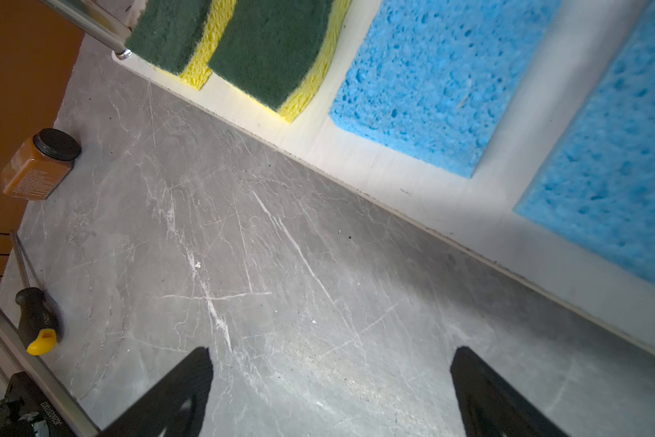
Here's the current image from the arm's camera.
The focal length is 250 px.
- Using the camera on my hand, how far up or down is the blue sponge near (436, 72) from where I point? No need to be exact.
- 4in up.
- Looking at the image, is the blue sponge near (436, 72) situated on the gripper's left or right?
- Right.
